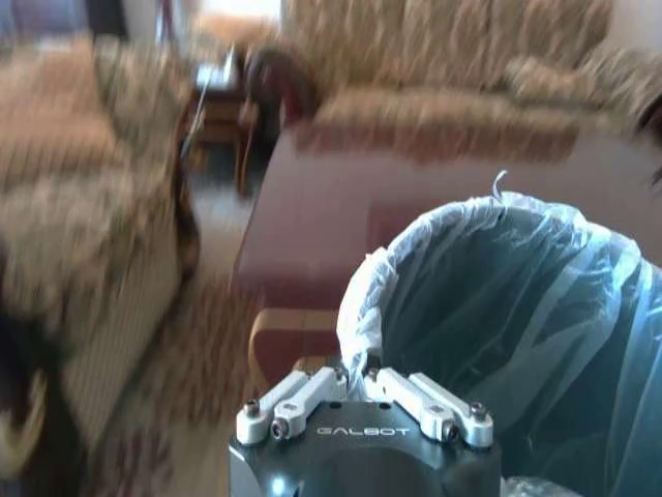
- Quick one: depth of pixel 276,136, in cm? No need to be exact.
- around 180 centimetres
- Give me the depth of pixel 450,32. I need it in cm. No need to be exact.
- around 209 centimetres
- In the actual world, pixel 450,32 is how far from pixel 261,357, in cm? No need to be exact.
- around 203 centimetres
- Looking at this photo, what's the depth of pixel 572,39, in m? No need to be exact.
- around 2.08 metres
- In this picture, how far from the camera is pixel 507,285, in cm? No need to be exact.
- around 27 centimetres
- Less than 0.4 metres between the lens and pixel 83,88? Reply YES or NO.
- NO
